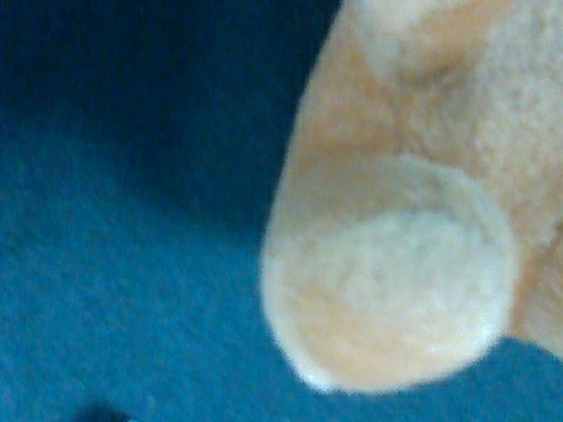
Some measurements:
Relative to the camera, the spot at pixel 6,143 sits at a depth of 172 millimetres.
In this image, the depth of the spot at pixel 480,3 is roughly 106 millimetres.
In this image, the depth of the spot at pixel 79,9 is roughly 171 millimetres.
